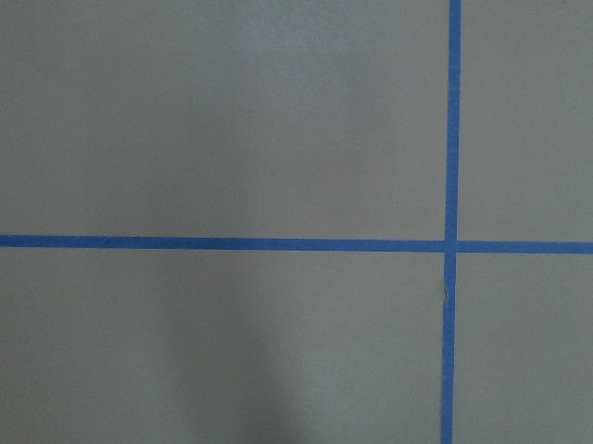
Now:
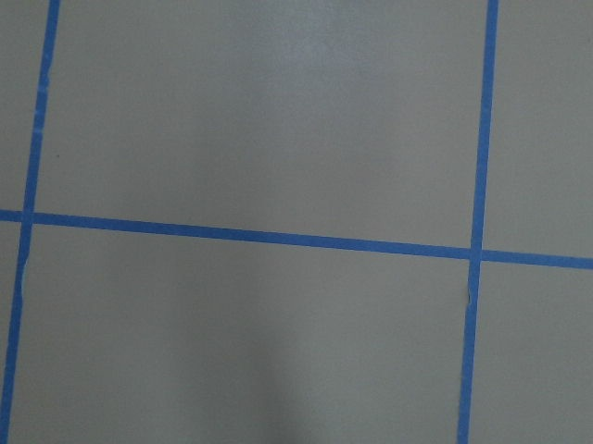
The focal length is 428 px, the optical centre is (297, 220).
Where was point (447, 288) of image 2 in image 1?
[422, 284]
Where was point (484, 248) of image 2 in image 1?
[458, 239]
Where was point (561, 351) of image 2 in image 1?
[545, 342]
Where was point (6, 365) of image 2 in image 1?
out of view
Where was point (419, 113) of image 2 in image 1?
[381, 97]
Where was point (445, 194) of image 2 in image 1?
[414, 184]
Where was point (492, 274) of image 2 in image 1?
[467, 266]
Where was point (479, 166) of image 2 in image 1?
[450, 150]
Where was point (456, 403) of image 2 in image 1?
[437, 404]
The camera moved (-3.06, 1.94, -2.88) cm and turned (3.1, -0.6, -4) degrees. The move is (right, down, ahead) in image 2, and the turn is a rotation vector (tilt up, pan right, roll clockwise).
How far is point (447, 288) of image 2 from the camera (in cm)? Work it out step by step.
In image 1: (422, 284)
Lens distortion: small
With the camera's turn undone = (422, 284) rotated by (-3.1, 0.6, 4) degrees = (423, 317)
Shift in y = 317 − 288 = 29 px
Pixels from centre = 317 − 220 = 97 px
Depth = (focal length × move down − pixels from centre × move ahead) ÷ shift = (428 × 1.94 − 97 × (-2.88)) ÷ 29 = (830.32 − (-279.36)) ÷ 29 = 1109.68 ÷ 29 = 38.3 cm
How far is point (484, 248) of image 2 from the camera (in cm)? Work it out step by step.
In image 1: (458, 239)
Lens distortion: small
With the camera's turn undone = (458, 239) rotated by (-3.1, 0.6, 4) degrees = (461, 274)
Shift in y = 274 − 248 = 26 px
Pixels from centre = 274 − 220 = 54 px
Depth = (focal length × move down − pixels from centre × move ahead) ÷ shift = (428 × 1.94 − 54 × (-2.88)) ÷ 26 = (830.32 − (-155.52)) ÷ 26 = 985.84 ÷ 26 = 37.9 cm
